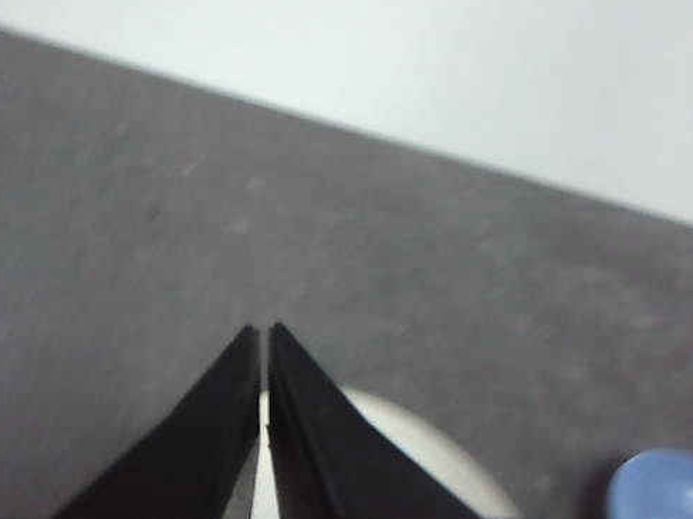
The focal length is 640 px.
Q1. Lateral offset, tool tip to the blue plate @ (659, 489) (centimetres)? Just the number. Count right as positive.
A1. +26.2

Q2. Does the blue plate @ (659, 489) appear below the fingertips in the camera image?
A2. yes

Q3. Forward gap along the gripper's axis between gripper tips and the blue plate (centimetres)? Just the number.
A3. 22.8

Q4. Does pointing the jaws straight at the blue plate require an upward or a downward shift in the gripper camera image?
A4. down

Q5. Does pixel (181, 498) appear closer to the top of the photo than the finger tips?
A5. no

